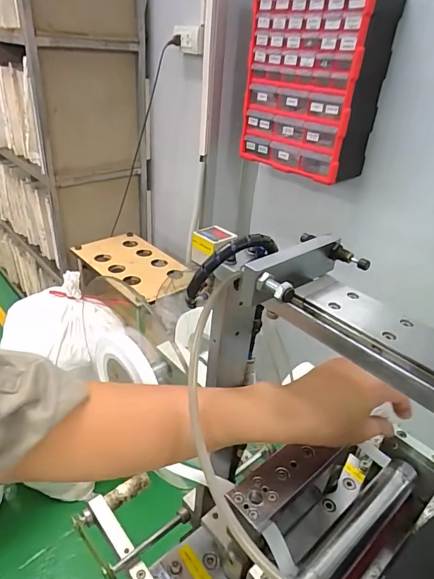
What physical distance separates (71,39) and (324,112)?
0.91 m

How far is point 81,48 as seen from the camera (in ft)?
4.40

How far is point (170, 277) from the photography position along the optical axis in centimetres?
136.3

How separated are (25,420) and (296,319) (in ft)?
0.67

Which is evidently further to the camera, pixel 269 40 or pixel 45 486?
pixel 45 486

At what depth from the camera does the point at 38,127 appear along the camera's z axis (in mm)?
1356

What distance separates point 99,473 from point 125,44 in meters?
1.42

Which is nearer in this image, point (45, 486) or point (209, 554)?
point (209, 554)

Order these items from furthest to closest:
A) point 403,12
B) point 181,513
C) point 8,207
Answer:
point 8,207 → point 403,12 → point 181,513

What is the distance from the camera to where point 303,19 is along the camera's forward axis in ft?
3.37

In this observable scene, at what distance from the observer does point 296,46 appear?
1.07 meters

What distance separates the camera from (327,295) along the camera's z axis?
28.2 centimetres

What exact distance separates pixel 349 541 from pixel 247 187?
134.8 cm

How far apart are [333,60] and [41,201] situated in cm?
118.9

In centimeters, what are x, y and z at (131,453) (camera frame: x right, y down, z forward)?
(-6.7, 12.7, 30.4)

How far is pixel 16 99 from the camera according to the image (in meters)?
1.49

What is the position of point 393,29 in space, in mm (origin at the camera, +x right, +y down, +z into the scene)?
(447, -658, 1015)

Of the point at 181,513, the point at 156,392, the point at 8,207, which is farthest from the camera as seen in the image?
the point at 8,207

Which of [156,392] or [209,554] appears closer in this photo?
[156,392]

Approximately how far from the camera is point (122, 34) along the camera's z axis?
50.62 inches

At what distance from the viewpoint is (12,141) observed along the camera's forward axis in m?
1.65

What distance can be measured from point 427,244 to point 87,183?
1353mm

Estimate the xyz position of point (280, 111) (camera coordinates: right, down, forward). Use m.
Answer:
(0.190, -0.532, 1.191)
